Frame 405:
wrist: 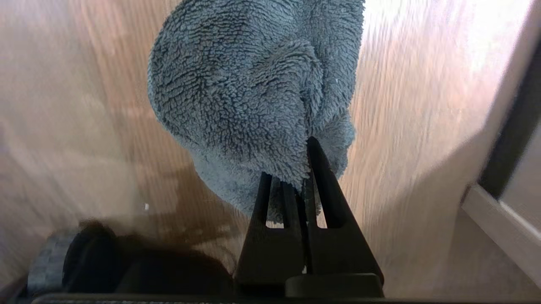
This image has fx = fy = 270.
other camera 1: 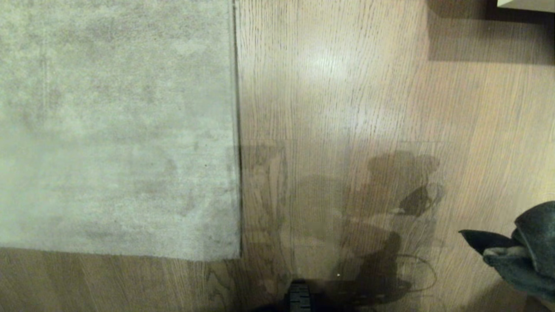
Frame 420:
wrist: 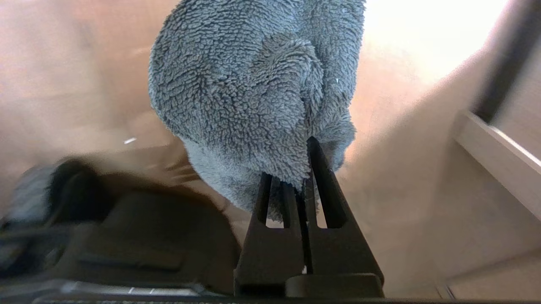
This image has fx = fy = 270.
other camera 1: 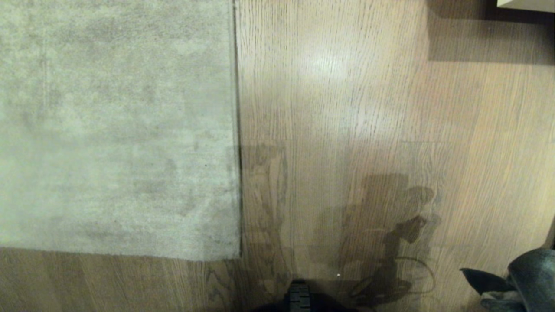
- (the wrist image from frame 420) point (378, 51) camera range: 41.8 centimeters
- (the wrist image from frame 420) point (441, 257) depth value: 90.3 centimeters
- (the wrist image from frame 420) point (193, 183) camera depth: 54.2 centimeters
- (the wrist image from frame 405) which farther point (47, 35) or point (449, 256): Point (449, 256)
